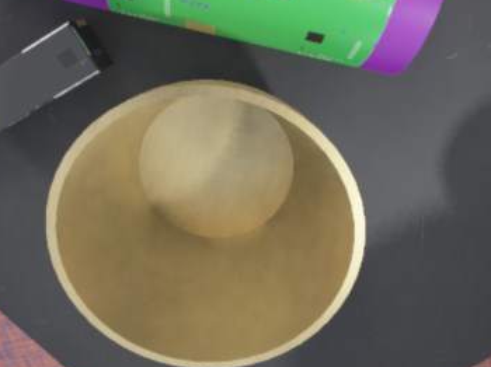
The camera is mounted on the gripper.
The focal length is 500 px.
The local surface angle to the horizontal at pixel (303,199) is 77 deg.
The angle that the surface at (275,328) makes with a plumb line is 6 deg.
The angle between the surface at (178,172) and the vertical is 90 deg.
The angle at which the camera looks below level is 68 deg.
